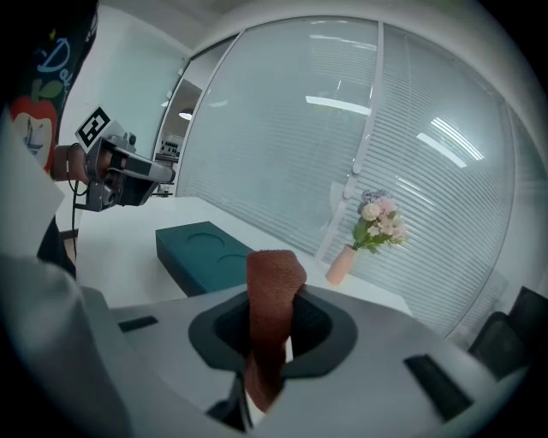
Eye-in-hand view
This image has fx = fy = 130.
point (x=182, y=181) minus point (x=288, y=121) depth: 339 millimeters
point (x=266, y=184) minus the cloth at (x=274, y=266) depth: 510 millimeters
point (x=282, y=232) minus point (x=329, y=216) depth: 92 millimeters
deeper object, point (x=285, y=164) vs point (x=272, y=280): point (x=285, y=164)
true distance point (x=285, y=164) to point (x=329, y=216): 291 millimeters
est. distance the cloth at (x=274, y=266) to point (x=266, y=184): 546 millimeters
